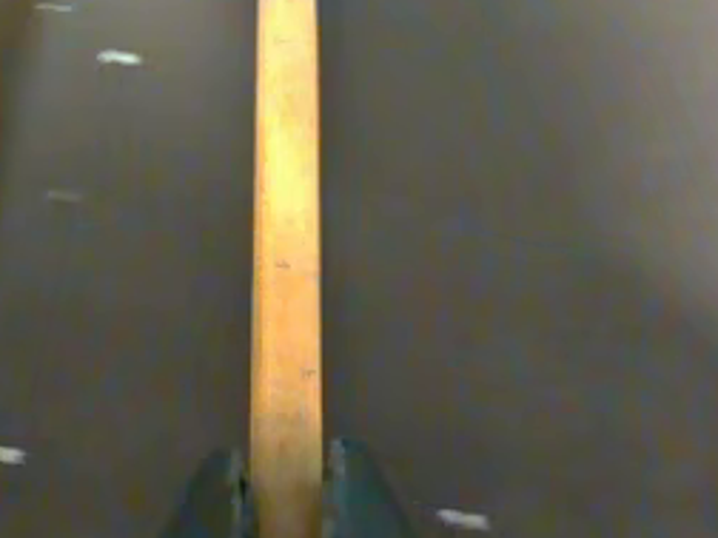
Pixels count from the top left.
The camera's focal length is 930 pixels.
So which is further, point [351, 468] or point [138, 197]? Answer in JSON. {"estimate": "point [138, 197]"}
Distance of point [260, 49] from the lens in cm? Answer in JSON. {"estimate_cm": 11.7}
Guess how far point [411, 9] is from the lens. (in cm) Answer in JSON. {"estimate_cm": 12.0}
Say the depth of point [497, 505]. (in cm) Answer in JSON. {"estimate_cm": 10.3}
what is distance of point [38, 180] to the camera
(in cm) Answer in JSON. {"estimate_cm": 11.1}
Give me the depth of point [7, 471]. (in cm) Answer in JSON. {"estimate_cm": 10.1}
